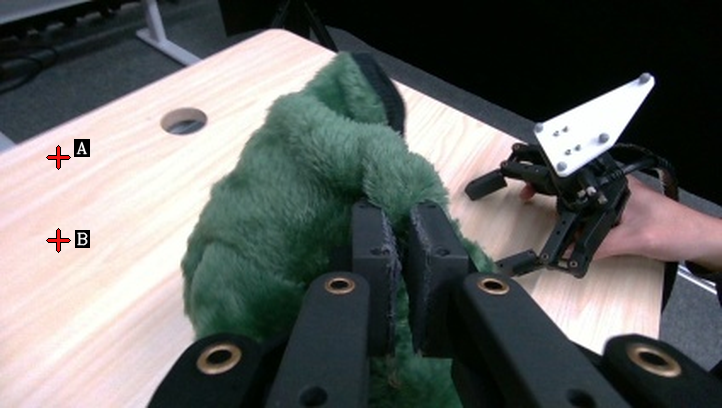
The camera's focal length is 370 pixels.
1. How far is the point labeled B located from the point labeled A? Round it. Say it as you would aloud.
eleven centimetres
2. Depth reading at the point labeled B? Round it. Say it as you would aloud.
thirty-one centimetres
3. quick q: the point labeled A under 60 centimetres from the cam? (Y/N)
Y
